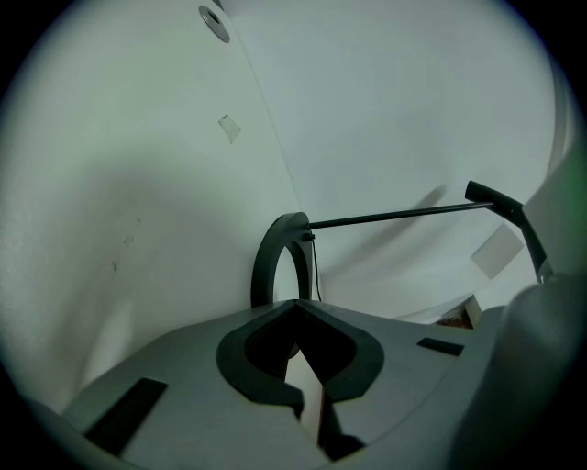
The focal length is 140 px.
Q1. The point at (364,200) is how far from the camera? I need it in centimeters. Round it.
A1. Roughly 26 cm.

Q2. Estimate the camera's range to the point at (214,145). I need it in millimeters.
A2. The camera is 74 mm from the point at (214,145).

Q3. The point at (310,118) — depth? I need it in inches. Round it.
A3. Estimated at 7 in.

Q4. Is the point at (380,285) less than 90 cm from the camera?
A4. Yep.

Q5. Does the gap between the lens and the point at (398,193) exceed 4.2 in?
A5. Yep.

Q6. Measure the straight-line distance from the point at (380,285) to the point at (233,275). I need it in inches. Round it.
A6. 19 in or so.

